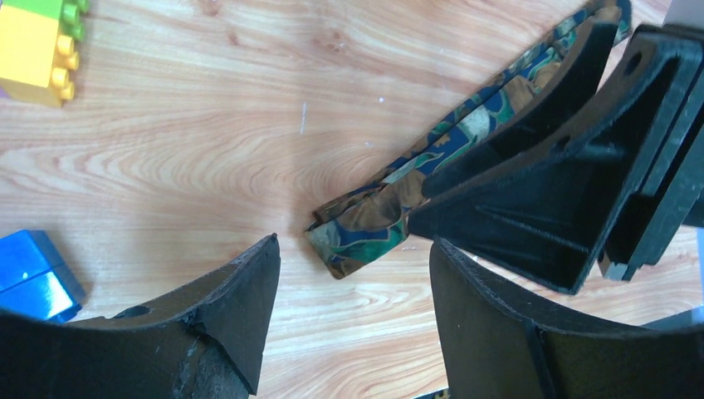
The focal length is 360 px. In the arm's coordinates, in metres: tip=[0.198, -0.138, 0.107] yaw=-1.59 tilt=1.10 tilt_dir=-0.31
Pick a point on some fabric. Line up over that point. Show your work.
Fabric: at (358, 229)
Where the gripper would land: (277, 246)
Offset right in the picture ≈ 0.037 m
Offset up in the picture ≈ 0.011 m
Picture right, in the arm's axes = (cos(yaw), sin(yaw)) = (cos(-1.59), sin(-1.59)) = (-0.019, -1.000)
Picture up, in the arm's axes = (-sin(yaw), cos(yaw)) = (1.000, -0.019)
Move = offset right × picture right + offset up × picture up = 0.037 × (-0.019, -1.000) + 0.011 × (1.000, -0.019) = (0.010, -0.037) m
Target = tip + move = (0.198, -0.138) + (0.010, -0.037) = (0.208, -0.175) m
Length of the move = √(0.010² + (-0.037)²) = 0.038 m
Lined up to begin with (within 0.02 m)? 0.038 ≥ 0.02, so no
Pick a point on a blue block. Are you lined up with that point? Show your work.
Blue block: at (42, 293)
Where the gripper would land: (277, 246)
Offset right in the picture ≈ -0.112 m
Offset up in the picture ≈ -0.023 m
Picture right, in the arm's axes = (cos(yaw), sin(yaw)) = (cos(-1.59), sin(-1.59)) = (-0.019, -1.000)
Picture up, in the arm's axes = (-sin(yaw), cos(yaw)) = (1.000, -0.019)
Move = offset right × picture right + offset up × picture up = -0.112 × (-0.019, -1.000) + (-0.023) × (1.000, -0.019) = (-0.021, 0.112) m
Target = tip + move = (0.198, -0.138) + (-0.021, 0.112) = (0.177, -0.026) m
Length of the move = √((-0.021)² + 0.112²) = 0.114 m
Lined up (within 0.02 m)? 0.114 ≥ 0.02, so no
